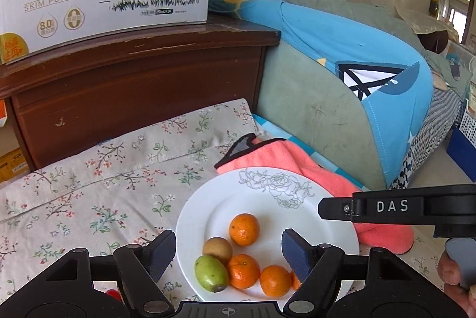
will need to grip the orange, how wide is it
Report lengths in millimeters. 29mm.
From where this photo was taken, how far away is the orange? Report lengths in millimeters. 212mm.
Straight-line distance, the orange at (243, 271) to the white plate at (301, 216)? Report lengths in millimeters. 115mm.
